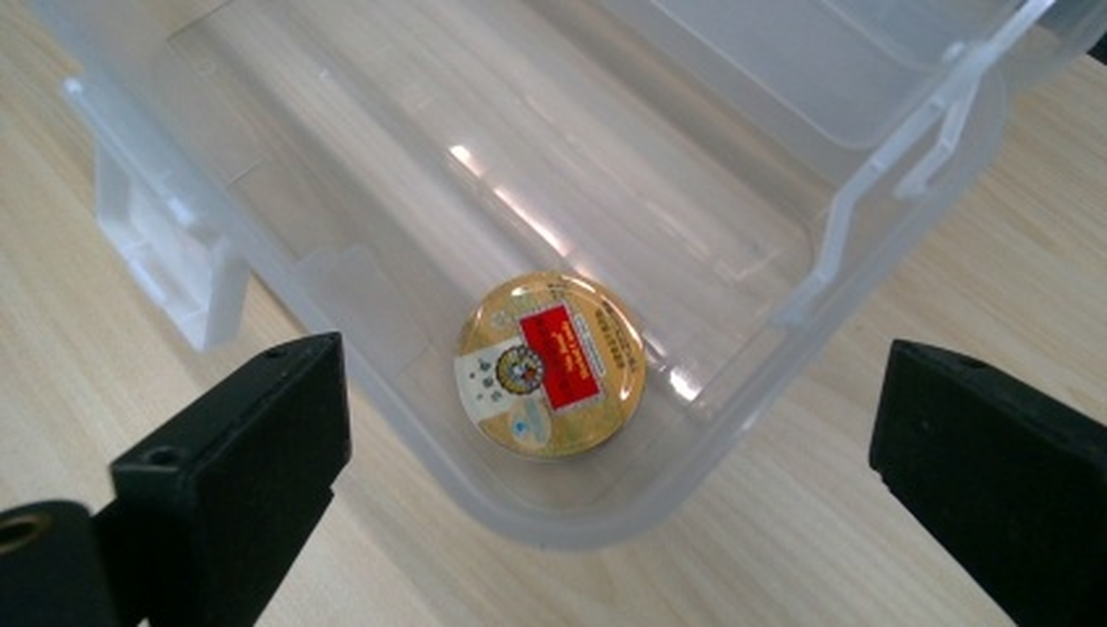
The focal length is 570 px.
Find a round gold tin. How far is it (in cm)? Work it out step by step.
Location: (549, 361)
Endpoints: (469, 324), (635, 407)
Size in pixels = √((635 − 469)² + (407 − 324)²) = 186 px
Physical size ≈ 6.8 cm
Distance = focal length × physical size / size in pixels = 570 × 6.8 / 186 = 20.8 cm
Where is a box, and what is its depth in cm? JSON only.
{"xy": [575, 531], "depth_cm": 21.4}
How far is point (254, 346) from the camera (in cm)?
23.5
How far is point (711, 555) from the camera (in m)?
0.213
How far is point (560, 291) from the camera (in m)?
0.211
